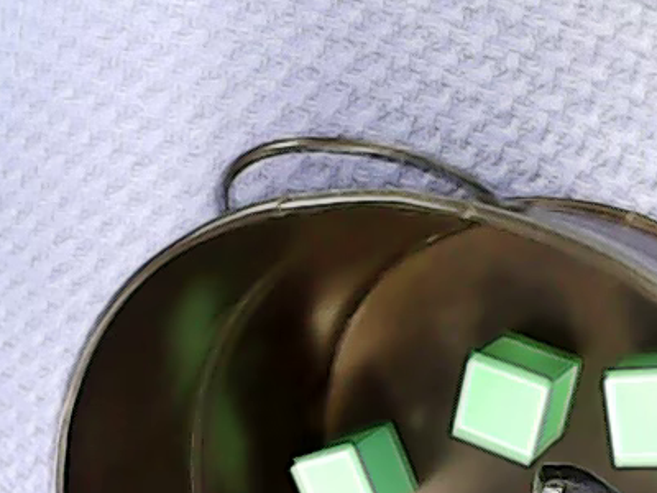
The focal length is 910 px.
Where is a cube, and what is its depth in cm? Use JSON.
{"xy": [519, 380], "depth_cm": 23.4}
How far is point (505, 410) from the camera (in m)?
0.238
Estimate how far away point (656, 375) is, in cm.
21.6
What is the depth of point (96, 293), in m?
0.287
